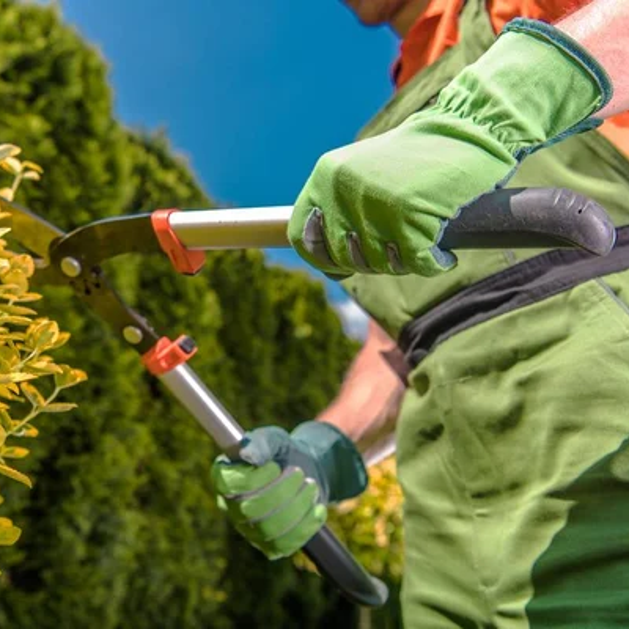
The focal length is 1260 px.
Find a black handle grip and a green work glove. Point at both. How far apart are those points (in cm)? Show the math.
Black handle grip: pixel (532, 222), depth ≈ 71.7 cm
Green work glove: pixel (445, 154), depth ≈ 74.8 cm
Offset across the image ≈ 6.1 cm
Depth offset = 74.8 - 71.7 = 3.1 cm
Distance = √(offset across the image² + depth offset²) = √(6.1² + 3.1²) = 6.8 cm
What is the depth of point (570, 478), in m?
0.905
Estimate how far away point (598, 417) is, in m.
0.892
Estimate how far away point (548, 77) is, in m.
0.754
